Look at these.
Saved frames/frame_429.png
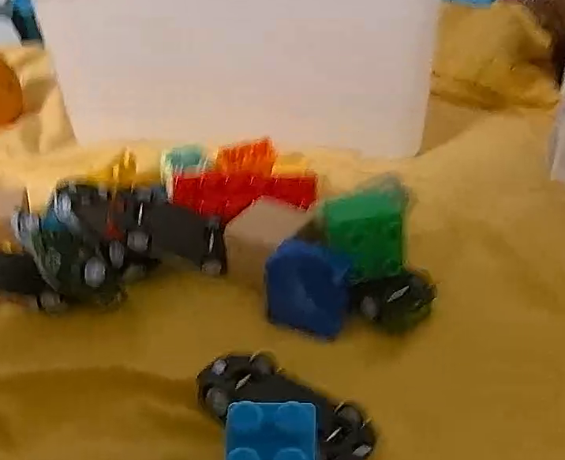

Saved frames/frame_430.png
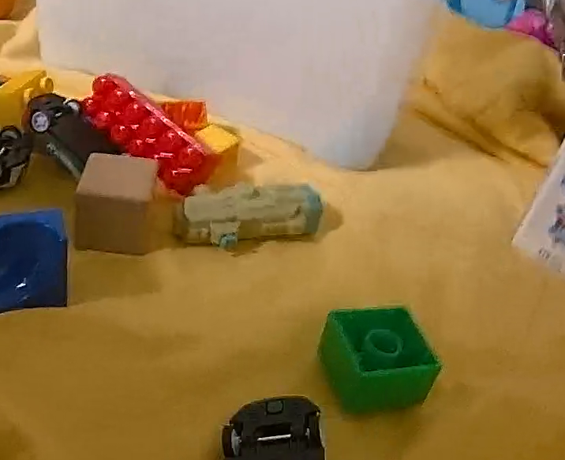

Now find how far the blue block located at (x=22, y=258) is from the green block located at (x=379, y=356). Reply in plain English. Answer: Looks like 0.125 meters.
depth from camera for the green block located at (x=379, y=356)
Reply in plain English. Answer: It's 0.186 meters away.
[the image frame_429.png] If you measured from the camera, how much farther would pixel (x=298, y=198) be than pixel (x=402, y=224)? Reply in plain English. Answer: 0.056 meters more distance.
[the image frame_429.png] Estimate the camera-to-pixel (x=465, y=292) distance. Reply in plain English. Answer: Somewhere near 0.258 meters.
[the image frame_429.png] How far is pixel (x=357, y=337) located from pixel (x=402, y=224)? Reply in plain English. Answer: Somewhere around 0.049 meters.
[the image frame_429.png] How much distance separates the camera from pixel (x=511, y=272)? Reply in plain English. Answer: Roughly 0.268 meters from the viewpoint.
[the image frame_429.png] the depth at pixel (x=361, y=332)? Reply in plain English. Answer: Close to 0.239 meters.
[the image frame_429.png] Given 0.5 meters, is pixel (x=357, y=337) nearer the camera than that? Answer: yes
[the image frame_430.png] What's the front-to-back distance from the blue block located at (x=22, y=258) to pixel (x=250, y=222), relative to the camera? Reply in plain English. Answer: 0.057 meters more distance.
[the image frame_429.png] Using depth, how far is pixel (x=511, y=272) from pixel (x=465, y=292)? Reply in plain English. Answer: 0.030 meters
